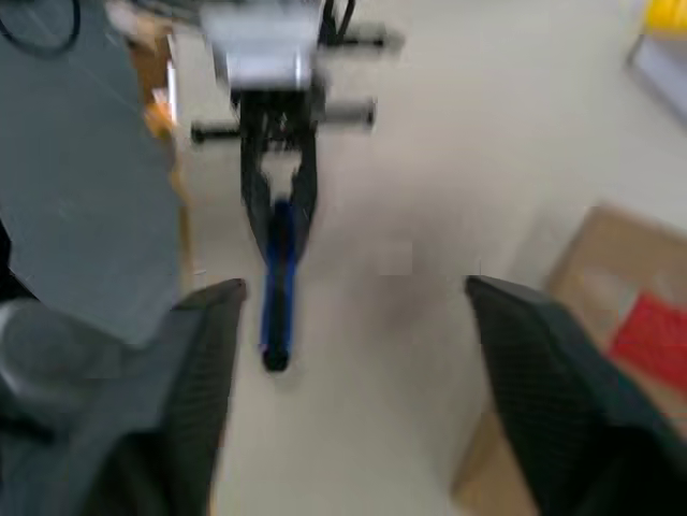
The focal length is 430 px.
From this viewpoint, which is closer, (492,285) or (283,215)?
(492,285)

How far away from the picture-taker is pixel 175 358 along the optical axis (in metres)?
0.064

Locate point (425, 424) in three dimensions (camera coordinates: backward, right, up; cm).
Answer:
(-20.0, 4.2, -7.9)

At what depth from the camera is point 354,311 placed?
0.242 metres

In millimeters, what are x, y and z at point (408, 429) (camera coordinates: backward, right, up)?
(-198, 33, -81)

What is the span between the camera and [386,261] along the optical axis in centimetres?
26.7

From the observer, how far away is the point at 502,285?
0.094m

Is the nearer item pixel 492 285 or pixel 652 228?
pixel 492 285

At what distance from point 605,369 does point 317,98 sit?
18.8cm

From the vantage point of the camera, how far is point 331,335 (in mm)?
232

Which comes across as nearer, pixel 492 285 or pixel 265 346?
pixel 492 285

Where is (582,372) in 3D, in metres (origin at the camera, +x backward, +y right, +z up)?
(-0.062, 0.036, -0.017)

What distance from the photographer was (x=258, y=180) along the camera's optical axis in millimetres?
229

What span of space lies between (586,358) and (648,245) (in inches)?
6.66

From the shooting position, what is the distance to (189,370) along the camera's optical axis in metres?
0.063

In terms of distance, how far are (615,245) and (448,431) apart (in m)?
0.116

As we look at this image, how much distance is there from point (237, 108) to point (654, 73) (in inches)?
18.12

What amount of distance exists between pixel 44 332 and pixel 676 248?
1.399 feet

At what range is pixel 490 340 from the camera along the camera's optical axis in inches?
3.58

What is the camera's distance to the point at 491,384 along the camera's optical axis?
0.294 ft

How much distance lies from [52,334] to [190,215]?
0.579ft
